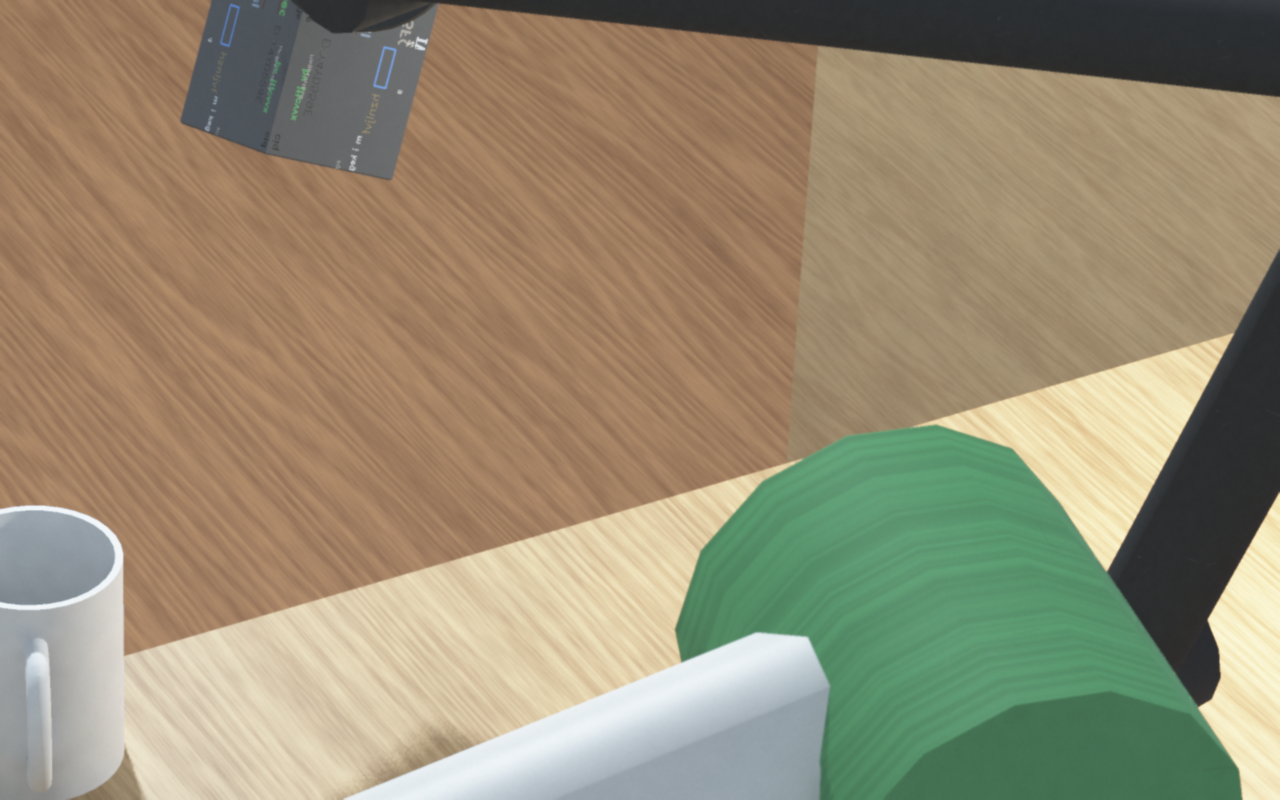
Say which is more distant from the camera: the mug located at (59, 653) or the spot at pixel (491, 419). The spot at pixel (491, 419).
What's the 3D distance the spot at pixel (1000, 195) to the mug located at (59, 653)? ~1.49 m.
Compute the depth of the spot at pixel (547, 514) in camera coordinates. ~4.02 m.
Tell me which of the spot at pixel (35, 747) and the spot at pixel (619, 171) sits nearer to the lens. The spot at pixel (35, 747).
